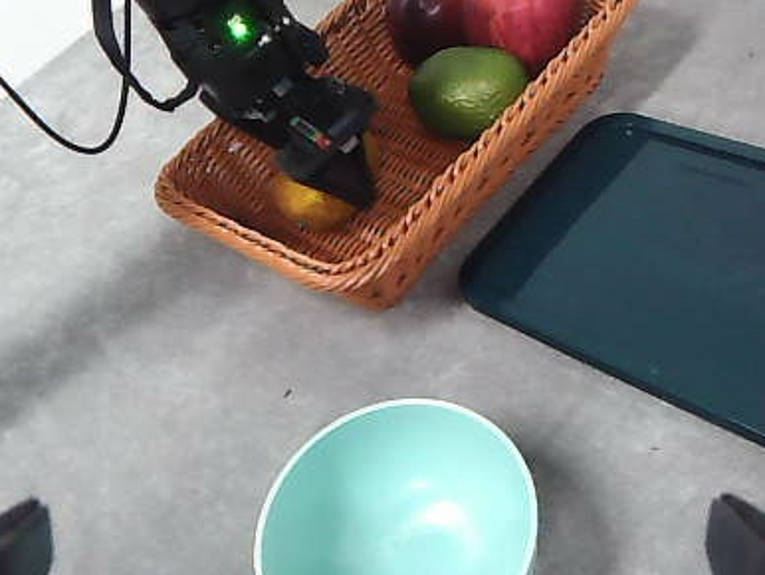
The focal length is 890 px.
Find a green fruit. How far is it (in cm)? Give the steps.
Pixel: (466, 88)
Edge pixels: (425, 125), (500, 50)
Span in pixels = √((500 - 425)² + (125 - 50)²) = 106 px
Real span ≈ 6.3 cm
Depth = focal length × real span / span in pixels = 890 × 6.3 / 106 = 52.9 cm
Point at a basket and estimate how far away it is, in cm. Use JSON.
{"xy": [522, 115], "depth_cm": 48.7}
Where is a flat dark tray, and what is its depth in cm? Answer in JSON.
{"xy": [740, 294], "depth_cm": 44.1}
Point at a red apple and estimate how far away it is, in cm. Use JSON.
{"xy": [522, 4], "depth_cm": 52.9}
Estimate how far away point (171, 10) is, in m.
0.423
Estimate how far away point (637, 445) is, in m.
0.412
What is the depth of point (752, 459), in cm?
39.1
